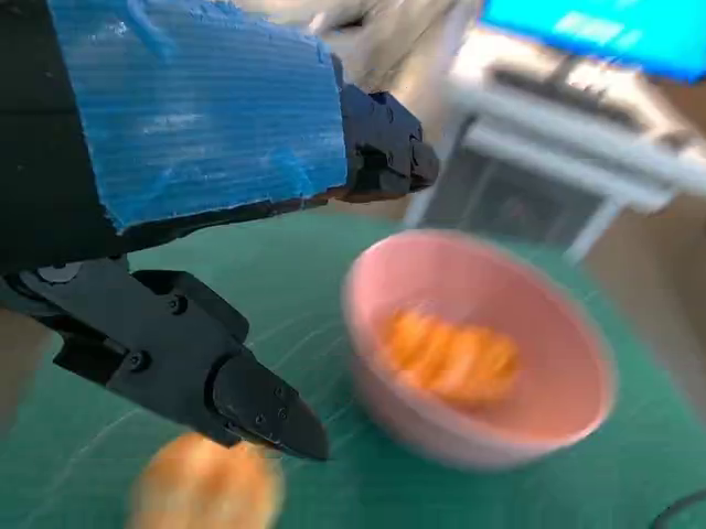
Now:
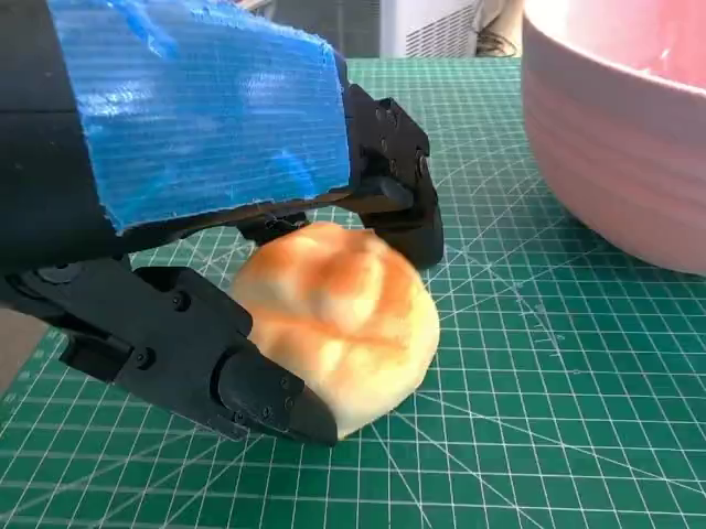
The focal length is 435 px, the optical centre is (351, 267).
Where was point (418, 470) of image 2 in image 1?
out of view
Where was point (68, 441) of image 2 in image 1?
out of view
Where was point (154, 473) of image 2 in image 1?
out of view
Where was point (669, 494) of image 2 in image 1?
out of view
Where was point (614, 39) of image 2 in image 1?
[411, 271]
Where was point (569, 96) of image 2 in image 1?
[362, 362]
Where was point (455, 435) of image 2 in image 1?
out of view
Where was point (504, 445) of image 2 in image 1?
out of view
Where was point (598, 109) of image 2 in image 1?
[374, 378]
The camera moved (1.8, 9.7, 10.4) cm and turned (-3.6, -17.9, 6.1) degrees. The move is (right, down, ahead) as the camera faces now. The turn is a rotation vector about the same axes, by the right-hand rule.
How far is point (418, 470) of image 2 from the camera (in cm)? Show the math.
Same point in image 1: out of view, so can't triangulate
Depth ≈ 13.6 cm
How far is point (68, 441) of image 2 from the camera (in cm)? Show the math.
Same point in image 1: out of view, so can't triangulate
Depth ≈ 14.5 cm
